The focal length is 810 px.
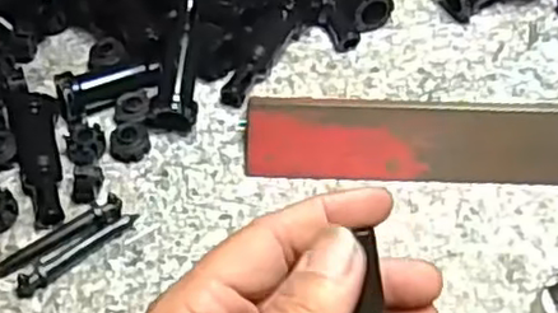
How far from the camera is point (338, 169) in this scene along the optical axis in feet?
1.29

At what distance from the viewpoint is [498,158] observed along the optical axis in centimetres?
39.8

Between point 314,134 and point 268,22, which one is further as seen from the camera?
point 268,22

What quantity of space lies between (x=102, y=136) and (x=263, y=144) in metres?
0.08

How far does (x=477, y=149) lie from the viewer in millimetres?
397

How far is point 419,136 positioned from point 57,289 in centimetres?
18.2

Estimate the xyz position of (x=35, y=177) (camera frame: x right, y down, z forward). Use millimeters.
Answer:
(-114, 10, 374)

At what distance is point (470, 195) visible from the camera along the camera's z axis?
1.282 ft

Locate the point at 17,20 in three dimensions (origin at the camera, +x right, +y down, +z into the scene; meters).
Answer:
(-0.142, -0.073, 0.433)

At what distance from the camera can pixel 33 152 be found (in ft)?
1.24

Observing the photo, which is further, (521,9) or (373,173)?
(521,9)

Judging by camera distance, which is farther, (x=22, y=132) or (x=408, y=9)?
(x=408, y=9)

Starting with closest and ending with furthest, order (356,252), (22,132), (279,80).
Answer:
(356,252) < (22,132) < (279,80)

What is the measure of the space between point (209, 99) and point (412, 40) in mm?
119

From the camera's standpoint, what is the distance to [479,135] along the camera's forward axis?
396 millimetres

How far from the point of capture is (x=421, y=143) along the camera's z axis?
393 mm

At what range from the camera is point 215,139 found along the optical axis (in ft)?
1.34

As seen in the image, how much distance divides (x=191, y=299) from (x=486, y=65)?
0.878 ft

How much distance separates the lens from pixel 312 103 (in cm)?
38.8

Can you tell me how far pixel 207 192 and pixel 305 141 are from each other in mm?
53

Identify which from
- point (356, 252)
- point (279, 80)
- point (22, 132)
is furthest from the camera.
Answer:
point (279, 80)

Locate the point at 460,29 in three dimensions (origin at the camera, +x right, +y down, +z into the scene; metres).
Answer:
(0.101, -0.071, 0.459)

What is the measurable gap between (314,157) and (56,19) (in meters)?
0.17
